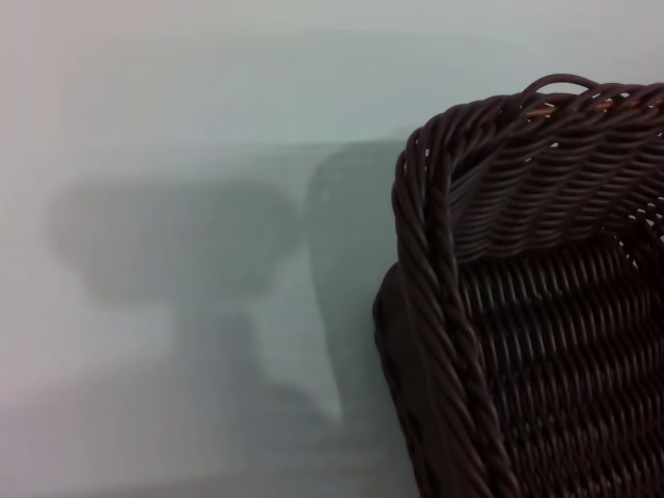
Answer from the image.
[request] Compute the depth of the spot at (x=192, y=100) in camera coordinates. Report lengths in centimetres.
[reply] 37.7 centimeters
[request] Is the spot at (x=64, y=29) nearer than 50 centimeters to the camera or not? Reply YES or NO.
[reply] YES
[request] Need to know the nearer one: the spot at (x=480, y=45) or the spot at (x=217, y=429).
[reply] the spot at (x=217, y=429)
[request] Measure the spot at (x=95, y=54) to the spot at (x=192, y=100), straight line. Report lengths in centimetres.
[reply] 6.0 centimeters
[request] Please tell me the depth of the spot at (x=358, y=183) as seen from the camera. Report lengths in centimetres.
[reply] 38.2 centimeters
